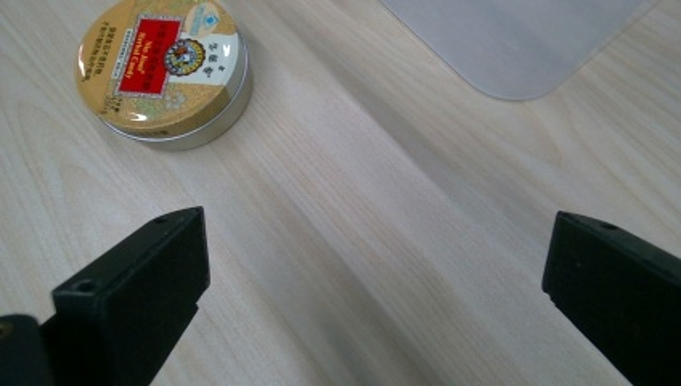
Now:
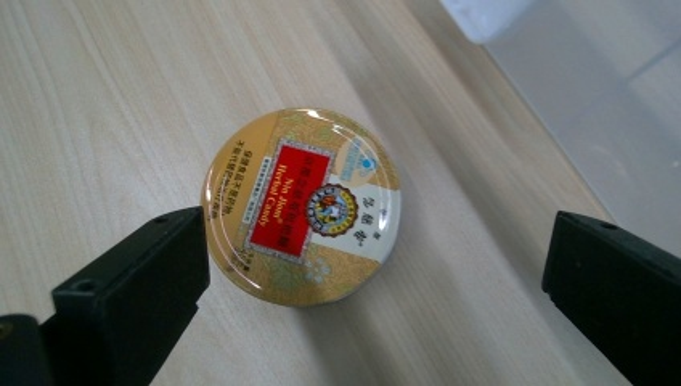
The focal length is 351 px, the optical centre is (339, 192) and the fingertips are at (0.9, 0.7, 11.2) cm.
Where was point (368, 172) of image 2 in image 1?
[212, 26]
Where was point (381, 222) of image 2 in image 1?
[224, 58]
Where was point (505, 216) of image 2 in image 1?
[345, 61]
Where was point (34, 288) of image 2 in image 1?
out of view
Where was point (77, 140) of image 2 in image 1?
out of view
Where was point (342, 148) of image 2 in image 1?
[190, 13]
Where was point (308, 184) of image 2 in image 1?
[164, 42]
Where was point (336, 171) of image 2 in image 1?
[186, 29]
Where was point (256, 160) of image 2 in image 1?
[120, 32]
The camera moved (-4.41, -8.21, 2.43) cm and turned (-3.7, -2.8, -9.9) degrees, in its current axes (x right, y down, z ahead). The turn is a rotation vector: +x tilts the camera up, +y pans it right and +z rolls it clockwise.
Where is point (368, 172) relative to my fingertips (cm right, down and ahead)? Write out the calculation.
In image 1: (212, 26)
Lens distortion: small
Corrected for the turn = (212, 26) rotated by (3.7, 2.8, 9.9) degrees = (260, -18)
Disparity in y = -18 − 172 = -190 px
Pixels from centre = -18 − 192 = -210 px
Depth = (focal length × move down − pixels from centre × move ahead) / disparity = (351 × (-8.21) − (-210) × 2.43) / (-190) = (-2881.71 − (-510.3)) / (-190) = -2371.41 / (-190) = 12.5 cm
Right of the camera = (x − centre x) × depth / focal length = (368 − 339) × 12.5 / 351 = 1.0 cm
Down from the camera = (y − centre y) × depth / focal length = (172 − 192) × 12.5 / 351 = -0.7 cm
Offset = (right, down, depth) − fingertips = (1.0, -0.7, 12.5) − (0.9, 0.7, 11.2) = (0.1, -1.4, 1.3) cm
Is that point where the fingertips would close? no
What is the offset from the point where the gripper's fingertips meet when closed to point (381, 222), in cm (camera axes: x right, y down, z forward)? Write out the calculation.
In image 1: (224, 58)
Lens distortion: small
Corrected for the turn = (224, 58) rotated by (3.7, 2.8, 9.9) degrees = (267, 17)
Disparity in y = 17 − 222 = -205 px
Pixels from centre = 17 − 192 = -175 px
Depth = (focal length × move down − pixels from centre × move ahead) / disparity = (351 × (-8.21) − (-175) × 2.43) / (-205) = (-2881.71 − (-425.25)) / (-205) = -2456.46 / (-205) = 12.0 cm
Right of the camera = (x − centre x) × depth / focal length = (381 − 339) × 12.0 / 351 = 1.4 cm
Down from the camera = (y − centre y) × depth / focal length = (222 − 192) × 12.0 / 351 = 1.0 cm
Offset = (right, down, depth) − fingertips = (1.4, 1.0, 12.0) − (0.9, 0.7, 11.2) = (0.5, 0.3, 0.8) cm
Is that point where the fingertips would close? maybe
